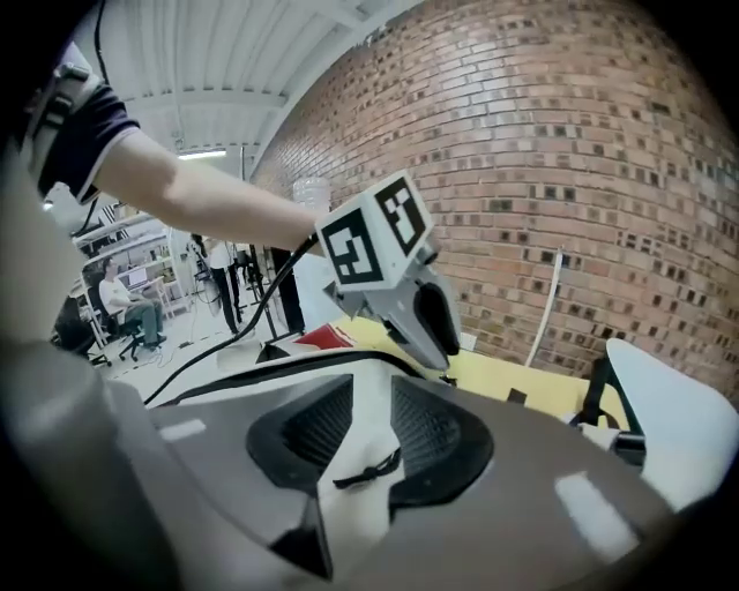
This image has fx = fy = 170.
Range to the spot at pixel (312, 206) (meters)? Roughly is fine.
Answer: The camera is 0.98 m from the spot at pixel (312, 206).
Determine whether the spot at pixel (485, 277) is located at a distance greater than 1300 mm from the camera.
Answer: No
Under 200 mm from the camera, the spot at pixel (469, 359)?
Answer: No
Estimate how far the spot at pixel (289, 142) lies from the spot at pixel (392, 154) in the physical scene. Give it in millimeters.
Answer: About 1565 mm apart.
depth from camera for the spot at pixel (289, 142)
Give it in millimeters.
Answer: 1492 mm from the camera.
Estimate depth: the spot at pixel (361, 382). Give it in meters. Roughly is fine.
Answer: It's 0.18 m away.
